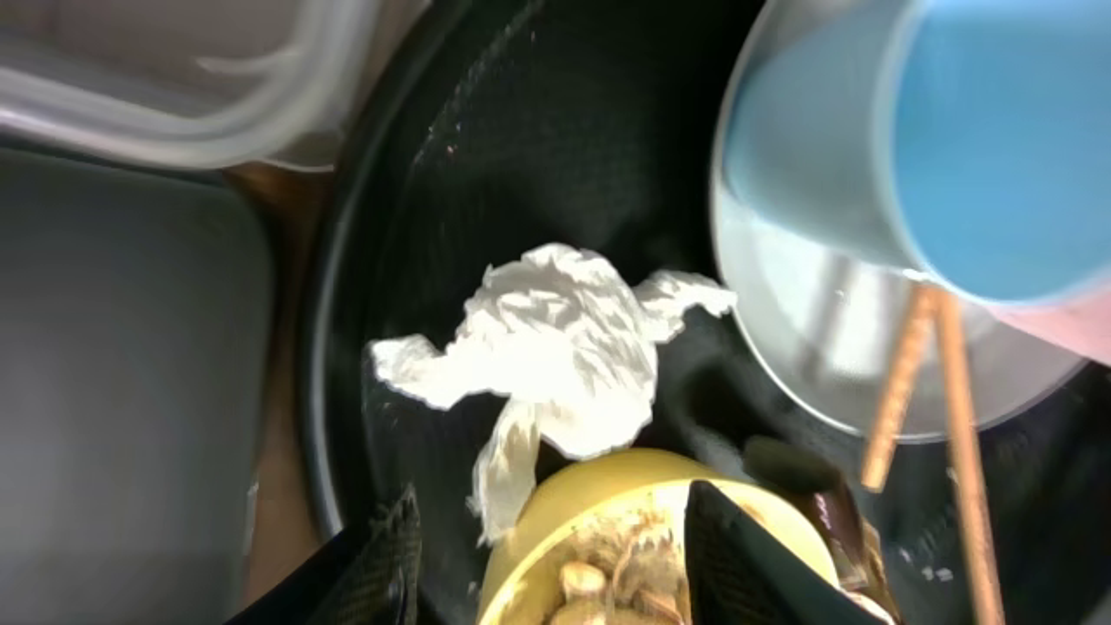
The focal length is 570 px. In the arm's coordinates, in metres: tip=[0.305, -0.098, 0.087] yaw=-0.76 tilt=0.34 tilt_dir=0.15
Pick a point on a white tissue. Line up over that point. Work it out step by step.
White tissue: pixel (561, 330)
Going straight down, the gripper lands at: (505, 398)
Offset right in the image ≈ 0.015 m
Offset up in the image ≈ 0.018 m
Image right, in the arm's axes = (cos(yaw), sin(yaw)) = (cos(-0.76), sin(-0.76)) = (0.725, -0.689)
Image up, in the arm's axes = (-sin(yaw), cos(yaw)) = (0.689, 0.725)
Move = offset right × image right + offset up × image up = 0.015 × (0.725, -0.689) + 0.018 × (0.689, 0.725) = (0.023, 0.003) m
Target = tip + move = (0.305, -0.098) + (0.023, 0.003) = (0.328, -0.095) m
Distance to move = √(0.023² + 0.003²) = 0.023 m
Already lined up (within 0.02 m)? 0.023 ≥ 0.02, so no
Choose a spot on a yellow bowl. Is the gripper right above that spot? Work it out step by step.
Yellow bowl: pixel (634, 474)
Going straight down, the gripper lands at: (505, 398)
Offset right in the image ≈ 0.038 m
Offset up in the image ≈ -0.026 m
Image right, in the arm's axes = (cos(yaw), sin(yaw)) = (cos(-0.76), sin(-0.76)) = (0.725, -0.689)
Image up, in the arm's axes = (-sin(yaw), cos(yaw)) = (0.689, 0.725)
Move = offset right × image right + offset up × image up = 0.038 × (0.725, -0.689) + (-0.026) × (0.689, 0.725) = (0.010, -0.045) m
Target = tip + move = (0.305, -0.098) + (0.010, -0.045) = (0.315, -0.143) m
Distance to move = √(0.010² + (-0.045)²) = 0.046 m
Lined up (within 0.02 m)? 0.046 ≥ 0.02, so no
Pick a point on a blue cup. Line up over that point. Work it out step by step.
Blue cup: pixel (920, 139)
Going straight down, the gripper lands at: (505, 398)
Offset right in the image ≈ 0.105 m
Offset up in the image ≈ 0.069 m
Image right, in the arm's axes = (cos(yaw), sin(yaw)) = (cos(-0.76), sin(-0.76)) = (0.725, -0.689)
Image up, in the arm's axes = (-sin(yaw), cos(yaw)) = (0.689, 0.725)
Move = offset right × image right + offset up × image up = 0.105 × (0.725, -0.689) + 0.069 × (0.689, 0.725) = (0.124, -0.022) m
Target = tip + move = (0.305, -0.098) + (0.124, -0.022) = (0.429, -0.120) m
Distance to move = √(0.124² + (-0.022)²) = 0.126 m
Already lined up (within 0.02 m)? 0.126 ≥ 0.02, so no
